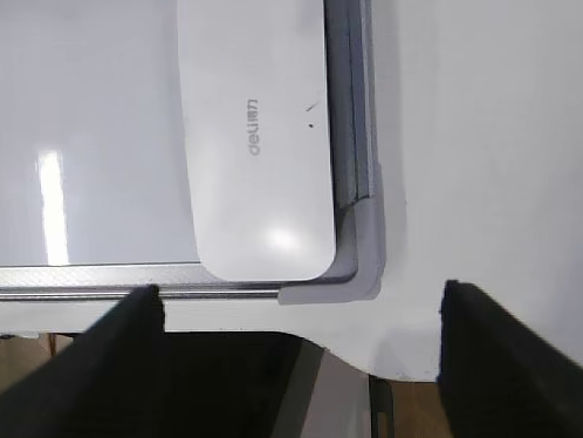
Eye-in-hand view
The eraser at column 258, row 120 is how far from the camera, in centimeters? 23.3
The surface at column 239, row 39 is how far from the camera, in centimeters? 23.1
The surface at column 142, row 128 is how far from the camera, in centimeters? 27.9
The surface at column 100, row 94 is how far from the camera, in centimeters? 28.1
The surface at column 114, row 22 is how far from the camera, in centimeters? 27.4
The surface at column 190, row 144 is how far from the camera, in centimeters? 24.0
